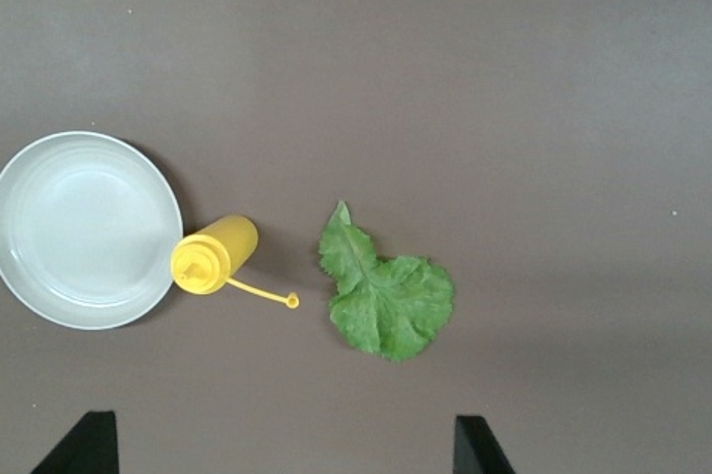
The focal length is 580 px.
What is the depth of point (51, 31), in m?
0.562
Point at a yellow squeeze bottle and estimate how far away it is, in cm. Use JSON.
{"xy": [208, 257], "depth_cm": 43.6}
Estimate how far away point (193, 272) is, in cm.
43.7
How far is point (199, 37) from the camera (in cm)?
55.7
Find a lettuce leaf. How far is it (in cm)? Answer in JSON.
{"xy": [393, 305], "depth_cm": 57.4}
